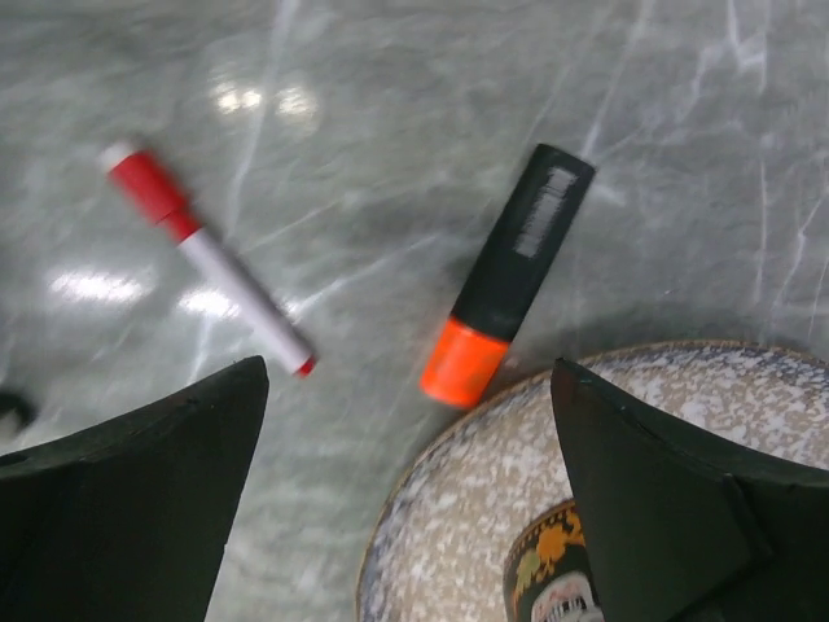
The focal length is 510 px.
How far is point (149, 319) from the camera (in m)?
0.212
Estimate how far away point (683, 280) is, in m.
0.204
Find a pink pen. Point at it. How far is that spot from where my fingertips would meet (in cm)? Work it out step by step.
Where the fingertips would meet: pixel (405, 371), depth ≈ 14.9 cm
Pink pen: pixel (134, 169), depth ≈ 18.0 cm
Ahead = object depth - fingertip depth = 18.0 - 14.9 = 3.1 cm
Right of the fingertips ≈ -9.8 cm
Down from the fingertips ≈ -6.8 cm
Total distance = √(ahead² + right² + down²) = √(3.1² + (-9.8)² + (-6.8)²) = 12.3 cm
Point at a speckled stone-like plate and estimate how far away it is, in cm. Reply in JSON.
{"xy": [454, 517], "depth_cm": 23.5}
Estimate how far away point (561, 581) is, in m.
0.199
